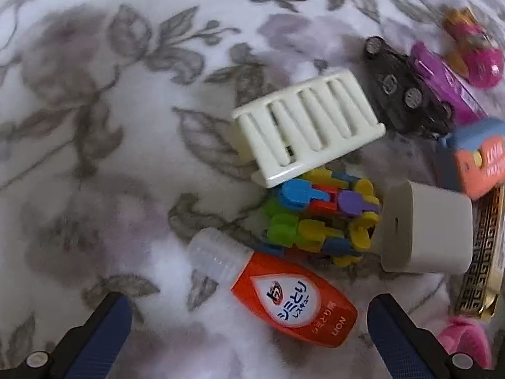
Operator: I'm curious how wide the orange bottle is. Give it in centimetres. Just the number.
Robot: 2.4
Operator: how far away is the pink toy @ (475,59) from the camera in this shot
Give it in centimetres. Just the number.
Robot: 14.9
